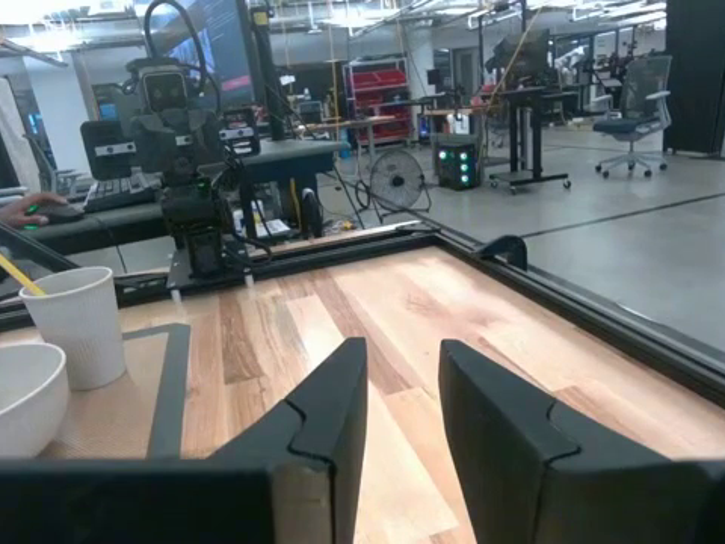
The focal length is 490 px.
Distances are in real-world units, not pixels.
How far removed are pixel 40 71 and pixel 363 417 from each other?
17.531 feet

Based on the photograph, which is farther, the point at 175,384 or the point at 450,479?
the point at 175,384

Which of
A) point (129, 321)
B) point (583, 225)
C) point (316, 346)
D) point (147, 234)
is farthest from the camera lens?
point (583, 225)

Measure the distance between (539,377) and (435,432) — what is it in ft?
0.394

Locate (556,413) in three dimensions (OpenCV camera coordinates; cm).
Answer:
(2.8, 2.0, 7.0)

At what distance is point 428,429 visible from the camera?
0.384 meters

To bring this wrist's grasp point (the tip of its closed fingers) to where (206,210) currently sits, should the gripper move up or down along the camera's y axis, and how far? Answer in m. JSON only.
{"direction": "up", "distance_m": 0.106}

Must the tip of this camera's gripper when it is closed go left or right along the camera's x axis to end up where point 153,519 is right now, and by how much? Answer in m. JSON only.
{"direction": "left", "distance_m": 0.025}

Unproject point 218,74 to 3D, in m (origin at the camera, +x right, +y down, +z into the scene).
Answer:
(-0.319, -0.436, 1.075)

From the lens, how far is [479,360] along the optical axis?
93 millimetres

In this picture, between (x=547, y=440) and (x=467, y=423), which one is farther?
(x=467, y=423)

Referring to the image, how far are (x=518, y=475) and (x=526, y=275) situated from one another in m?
0.590

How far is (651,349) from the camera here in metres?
0.431

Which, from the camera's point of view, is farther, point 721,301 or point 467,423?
point 721,301

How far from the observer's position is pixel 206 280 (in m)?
0.730

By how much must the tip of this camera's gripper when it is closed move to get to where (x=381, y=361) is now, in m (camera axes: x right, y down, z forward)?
(0.009, 0.071, 0.379)

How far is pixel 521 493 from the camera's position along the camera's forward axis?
65 millimetres

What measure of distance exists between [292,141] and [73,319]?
1078mm

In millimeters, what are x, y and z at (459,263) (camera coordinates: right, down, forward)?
(145, -12, 732)

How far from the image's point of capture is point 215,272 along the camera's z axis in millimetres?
742

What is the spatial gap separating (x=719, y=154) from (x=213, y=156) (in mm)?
6239

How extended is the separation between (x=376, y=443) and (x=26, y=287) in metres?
0.360

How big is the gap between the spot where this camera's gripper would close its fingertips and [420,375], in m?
0.359

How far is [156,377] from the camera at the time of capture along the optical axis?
505 mm

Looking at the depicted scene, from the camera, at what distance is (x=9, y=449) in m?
0.343

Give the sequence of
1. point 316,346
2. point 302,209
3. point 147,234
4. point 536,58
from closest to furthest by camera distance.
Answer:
point 316,346, point 147,234, point 302,209, point 536,58

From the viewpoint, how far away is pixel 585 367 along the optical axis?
0.441 metres
